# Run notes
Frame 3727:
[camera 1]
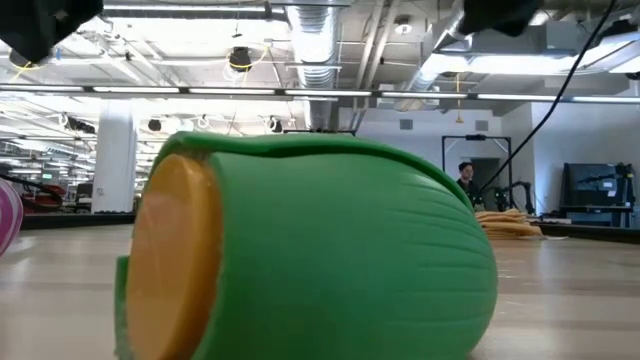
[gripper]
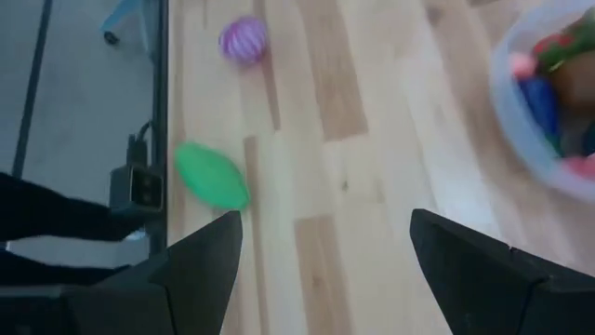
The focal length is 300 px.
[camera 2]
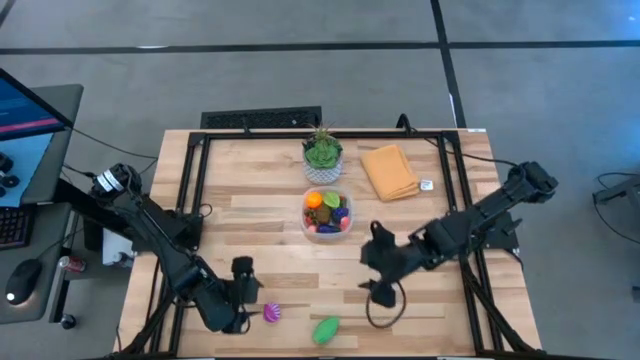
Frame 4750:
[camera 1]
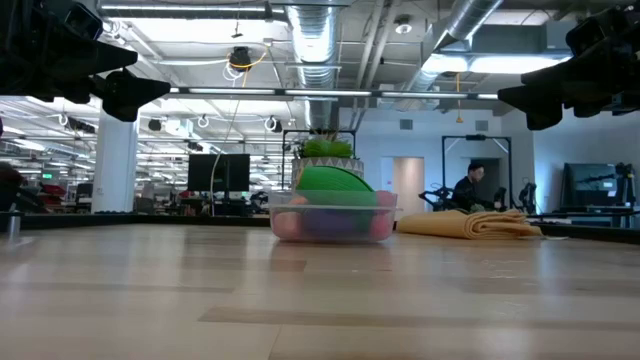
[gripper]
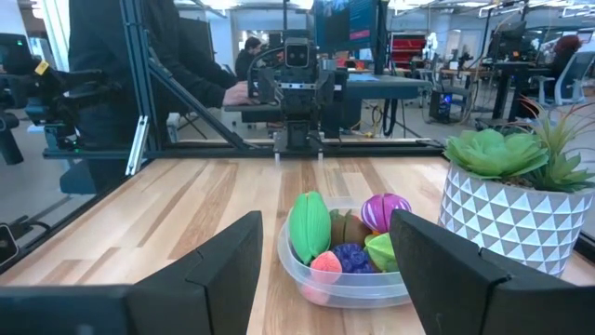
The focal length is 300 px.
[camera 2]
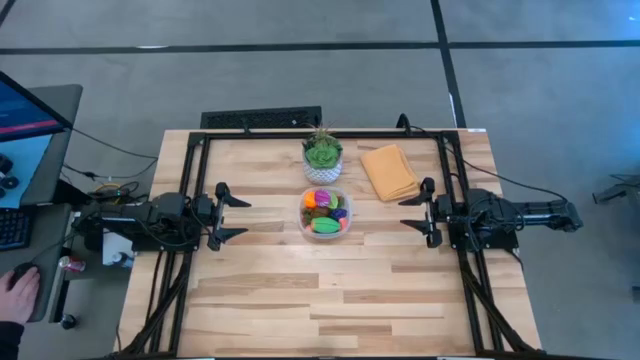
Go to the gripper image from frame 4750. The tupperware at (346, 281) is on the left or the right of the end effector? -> right
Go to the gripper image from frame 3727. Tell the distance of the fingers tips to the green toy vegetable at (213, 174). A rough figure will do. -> 207 mm
